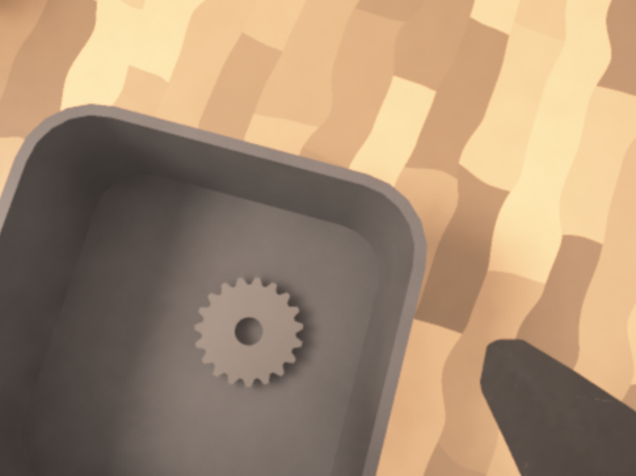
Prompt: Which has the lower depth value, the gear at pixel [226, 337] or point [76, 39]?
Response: The gear at pixel [226, 337].

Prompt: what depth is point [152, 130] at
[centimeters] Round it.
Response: 17 cm.

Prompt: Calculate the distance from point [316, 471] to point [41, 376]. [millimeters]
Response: 128 mm.

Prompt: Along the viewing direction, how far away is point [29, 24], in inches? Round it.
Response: 10 in.

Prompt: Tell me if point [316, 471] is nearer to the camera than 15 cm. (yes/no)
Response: No.

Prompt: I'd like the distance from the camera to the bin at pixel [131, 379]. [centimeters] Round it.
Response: 22 cm.

